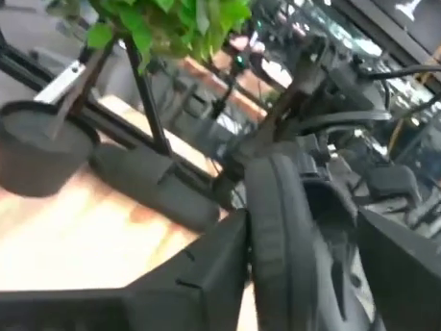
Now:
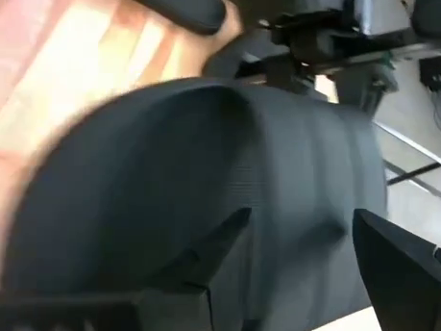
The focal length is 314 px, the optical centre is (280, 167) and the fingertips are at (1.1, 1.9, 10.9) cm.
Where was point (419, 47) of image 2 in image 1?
[373, 206]
